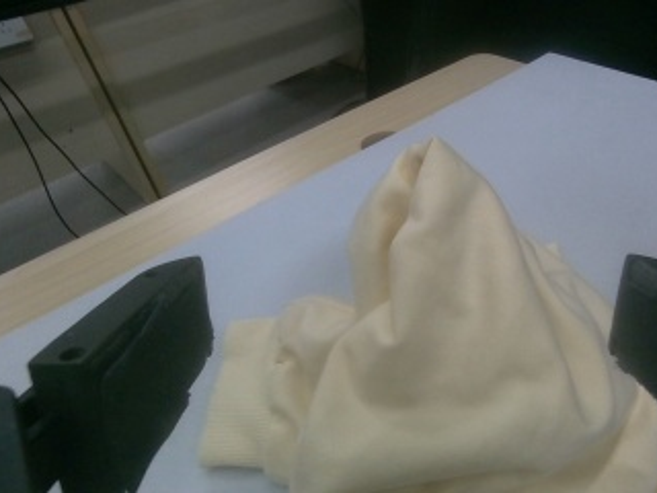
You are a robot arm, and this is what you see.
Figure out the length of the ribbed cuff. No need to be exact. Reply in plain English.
I'd put the ribbed cuff at 8 cm.
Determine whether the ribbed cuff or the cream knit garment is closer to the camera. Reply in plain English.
The cream knit garment is nearer the lens.
